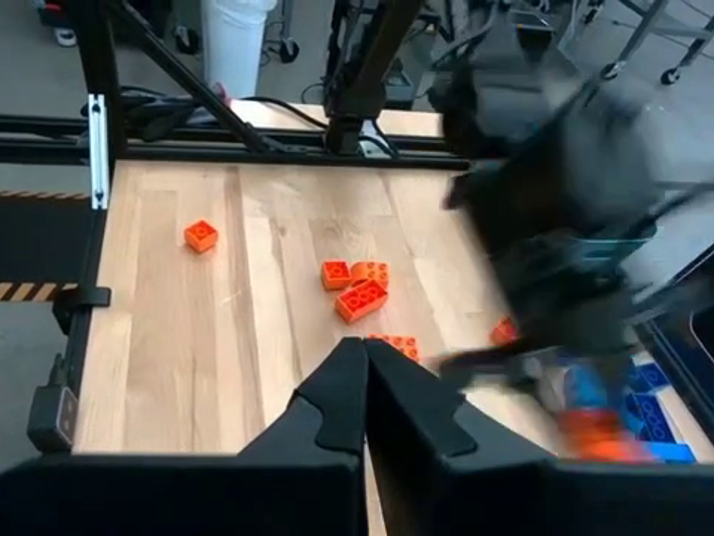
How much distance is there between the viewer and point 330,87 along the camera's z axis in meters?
0.724

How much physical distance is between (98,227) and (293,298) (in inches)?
10.73

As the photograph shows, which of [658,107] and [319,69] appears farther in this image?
[658,107]

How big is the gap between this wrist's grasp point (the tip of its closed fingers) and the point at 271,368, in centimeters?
44.7

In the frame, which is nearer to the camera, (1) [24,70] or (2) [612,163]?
(2) [612,163]

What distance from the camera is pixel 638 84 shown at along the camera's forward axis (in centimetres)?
340.2

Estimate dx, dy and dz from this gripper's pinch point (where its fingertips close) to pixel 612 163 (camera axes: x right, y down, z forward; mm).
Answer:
(133, -75, 158)

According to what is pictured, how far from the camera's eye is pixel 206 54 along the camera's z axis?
6.935 ft

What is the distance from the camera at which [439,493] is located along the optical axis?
6.0 centimetres

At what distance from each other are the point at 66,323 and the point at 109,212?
0.578 feet

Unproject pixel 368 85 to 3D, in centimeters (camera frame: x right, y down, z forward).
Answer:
(1.4, -25.4, 67.6)

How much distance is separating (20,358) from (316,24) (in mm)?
2614

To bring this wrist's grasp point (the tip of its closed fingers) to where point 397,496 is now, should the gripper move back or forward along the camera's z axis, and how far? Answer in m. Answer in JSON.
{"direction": "back", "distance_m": 0.032}

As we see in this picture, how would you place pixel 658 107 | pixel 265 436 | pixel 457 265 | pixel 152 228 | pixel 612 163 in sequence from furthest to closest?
pixel 658 107
pixel 457 265
pixel 152 228
pixel 612 163
pixel 265 436

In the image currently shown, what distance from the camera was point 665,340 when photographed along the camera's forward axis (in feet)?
2.231

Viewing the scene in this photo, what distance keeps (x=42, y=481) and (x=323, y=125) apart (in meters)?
0.863

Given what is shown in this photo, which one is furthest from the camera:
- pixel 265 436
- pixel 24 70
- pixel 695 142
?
pixel 695 142

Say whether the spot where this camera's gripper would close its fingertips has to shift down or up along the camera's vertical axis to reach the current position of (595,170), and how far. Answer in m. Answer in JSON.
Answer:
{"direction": "up", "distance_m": 0.071}

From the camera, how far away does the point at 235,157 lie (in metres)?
0.748

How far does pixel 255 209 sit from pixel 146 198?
0.501 ft

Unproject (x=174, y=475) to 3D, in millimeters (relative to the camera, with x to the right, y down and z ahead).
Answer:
(-13, 15, 33)

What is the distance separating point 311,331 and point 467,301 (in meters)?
0.226

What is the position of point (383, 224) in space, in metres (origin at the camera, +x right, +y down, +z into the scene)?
(0.038, -0.066, 0.738)

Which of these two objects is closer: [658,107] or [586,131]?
[586,131]

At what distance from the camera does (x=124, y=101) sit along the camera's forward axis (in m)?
0.712

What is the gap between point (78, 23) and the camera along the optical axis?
0.548 m

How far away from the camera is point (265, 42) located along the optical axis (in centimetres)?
264.1
